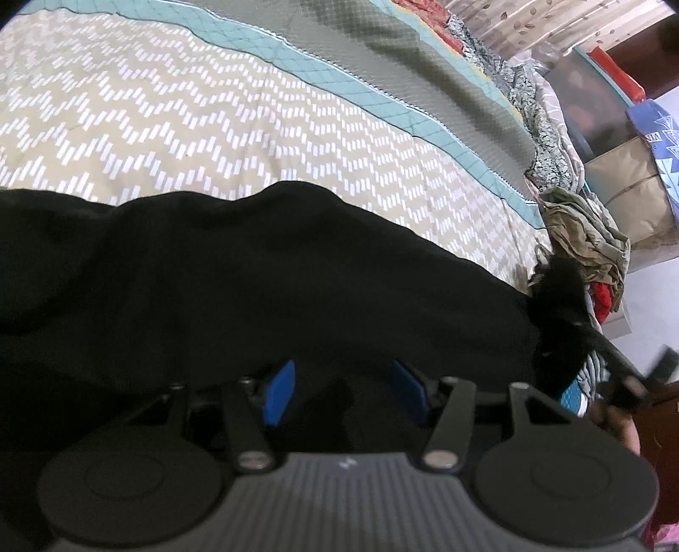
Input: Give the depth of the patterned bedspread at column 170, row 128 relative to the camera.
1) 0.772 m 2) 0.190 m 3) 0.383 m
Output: 2
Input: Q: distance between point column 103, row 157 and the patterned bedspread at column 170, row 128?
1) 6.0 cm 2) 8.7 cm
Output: 1
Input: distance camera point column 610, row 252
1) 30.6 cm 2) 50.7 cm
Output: 2
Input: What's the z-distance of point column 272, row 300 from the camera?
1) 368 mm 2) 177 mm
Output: 2
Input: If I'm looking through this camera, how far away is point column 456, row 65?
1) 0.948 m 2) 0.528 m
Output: 2
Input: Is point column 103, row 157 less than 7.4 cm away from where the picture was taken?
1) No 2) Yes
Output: 1
